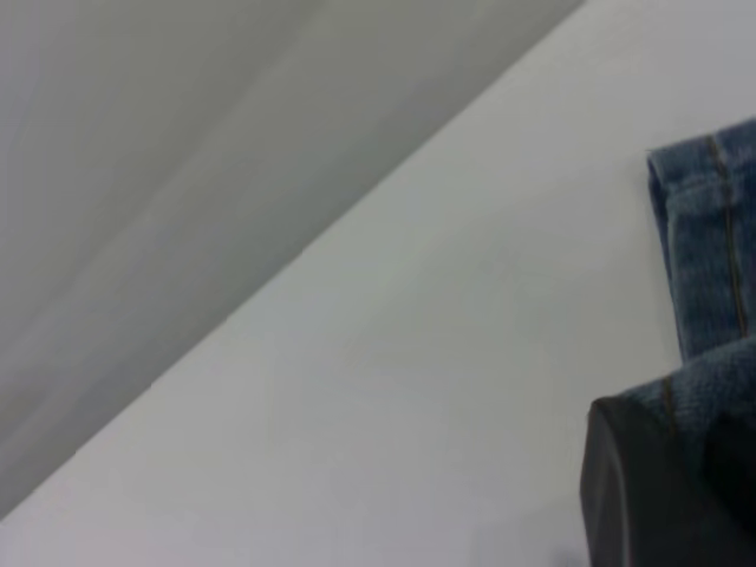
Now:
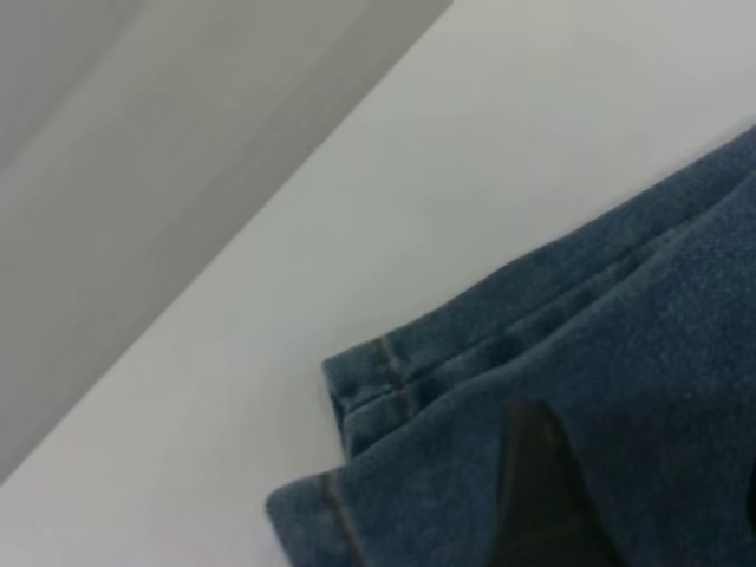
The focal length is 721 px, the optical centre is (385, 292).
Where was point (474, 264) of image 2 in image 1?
out of view
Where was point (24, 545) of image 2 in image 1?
[370, 254]
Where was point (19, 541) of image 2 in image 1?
[366, 251]
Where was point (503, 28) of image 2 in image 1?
out of view
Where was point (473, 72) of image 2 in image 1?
out of view
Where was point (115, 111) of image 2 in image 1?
out of view
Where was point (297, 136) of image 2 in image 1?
out of view
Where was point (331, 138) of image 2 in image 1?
out of view
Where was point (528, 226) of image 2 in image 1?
out of view
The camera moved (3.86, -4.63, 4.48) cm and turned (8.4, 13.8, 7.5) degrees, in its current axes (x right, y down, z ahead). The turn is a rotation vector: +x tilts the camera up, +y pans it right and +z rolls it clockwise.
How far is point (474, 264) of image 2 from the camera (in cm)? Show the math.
Match in image 1: out of view, so can't triangulate
Estimated depth ≈ 19.3 cm
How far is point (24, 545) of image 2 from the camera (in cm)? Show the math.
Match in image 1: (370, 254)
Lens distortion: small
With the camera's turn undone = (370, 254) rotated by (-8.4, -13.8, -7.5) degrees = (194, 375)
Parallax in x = 194 − 24 = 170 px
Pixels from centre = 194 − 385 = -191 px
Depth = (focal length × move right − pixels from centre × move ahead) / parallax = (721 × 3.86 − (-191) × 4.48) / 170 = (2783.06 − (-855.68)) / 170 = 3638.74 / 170 = 21.4 cm
